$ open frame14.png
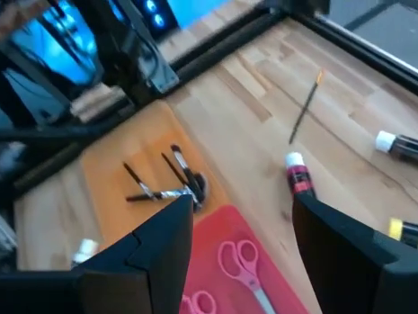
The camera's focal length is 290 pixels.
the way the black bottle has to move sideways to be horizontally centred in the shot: left.
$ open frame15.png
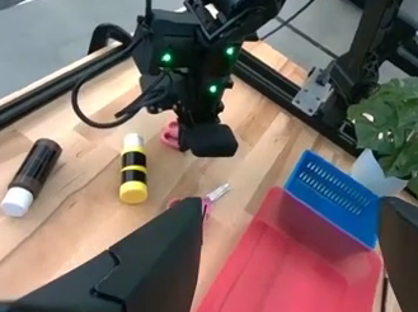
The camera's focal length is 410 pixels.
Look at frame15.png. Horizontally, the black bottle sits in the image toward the left.
